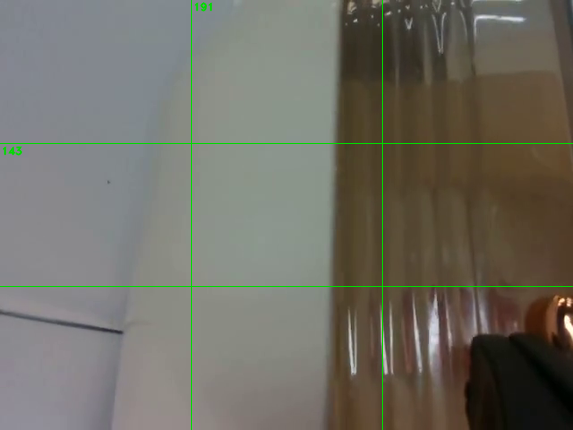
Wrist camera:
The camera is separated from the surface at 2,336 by three hundred seventy-three millimetres.
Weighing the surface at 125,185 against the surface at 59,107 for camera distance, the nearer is the surface at 59,107.
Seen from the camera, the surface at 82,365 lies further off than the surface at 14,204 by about seventy-nine millimetres.
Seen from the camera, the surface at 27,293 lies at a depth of three hundred eighty-six millimetres.
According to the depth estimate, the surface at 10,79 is three hundred fifty-one millimetres from the camera.
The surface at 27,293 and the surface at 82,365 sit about ninety millimetres from each other.
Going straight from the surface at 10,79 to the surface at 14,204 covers eighty-one millimetres.
